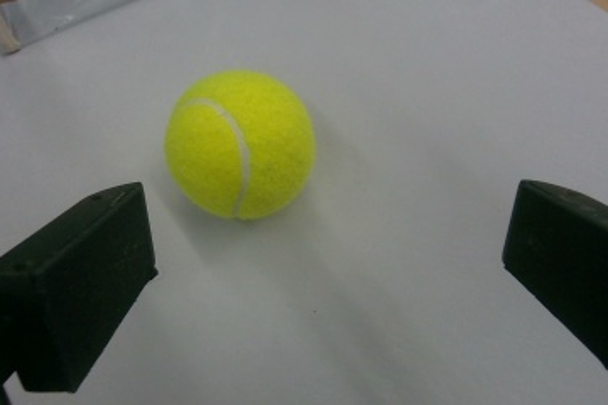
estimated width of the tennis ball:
62 mm
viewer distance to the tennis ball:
138 mm
